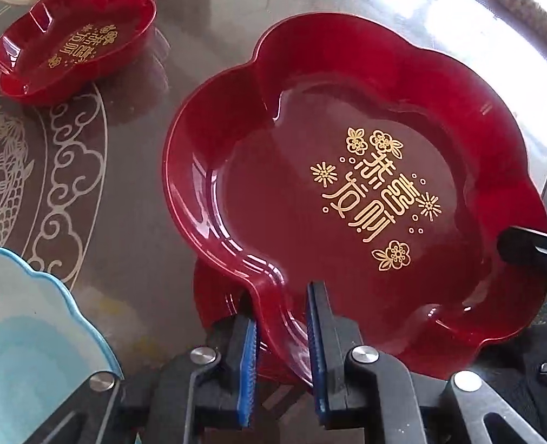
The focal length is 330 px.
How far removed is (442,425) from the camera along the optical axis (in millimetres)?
62

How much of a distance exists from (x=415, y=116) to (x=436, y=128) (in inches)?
0.57

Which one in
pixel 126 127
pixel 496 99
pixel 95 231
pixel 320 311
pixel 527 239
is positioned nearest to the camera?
pixel 320 311

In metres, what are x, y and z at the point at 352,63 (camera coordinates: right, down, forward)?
(0.043, -0.087, 0.164)

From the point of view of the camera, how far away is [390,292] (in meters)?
0.14

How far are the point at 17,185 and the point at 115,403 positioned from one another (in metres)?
0.23

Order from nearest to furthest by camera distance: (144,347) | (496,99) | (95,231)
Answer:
(496,99) → (144,347) → (95,231)

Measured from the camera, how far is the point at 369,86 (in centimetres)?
17.0

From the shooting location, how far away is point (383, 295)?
0.14 m

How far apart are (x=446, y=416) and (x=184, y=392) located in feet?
0.20

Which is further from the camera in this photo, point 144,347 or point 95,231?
point 95,231

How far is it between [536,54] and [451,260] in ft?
1.37

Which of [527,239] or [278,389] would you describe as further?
[278,389]

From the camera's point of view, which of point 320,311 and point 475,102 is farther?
point 475,102

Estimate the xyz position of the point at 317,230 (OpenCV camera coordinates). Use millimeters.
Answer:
(19, 4, 148)

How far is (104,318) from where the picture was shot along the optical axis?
179mm

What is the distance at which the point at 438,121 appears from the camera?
17.0 centimetres

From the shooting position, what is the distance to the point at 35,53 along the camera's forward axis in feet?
0.78

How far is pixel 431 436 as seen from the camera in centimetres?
6.3

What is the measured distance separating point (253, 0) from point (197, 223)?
28.1 cm

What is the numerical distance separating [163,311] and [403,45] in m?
0.20

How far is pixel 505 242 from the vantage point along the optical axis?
0.438ft

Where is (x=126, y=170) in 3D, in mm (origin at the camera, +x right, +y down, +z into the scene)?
(-102, -35, 214)
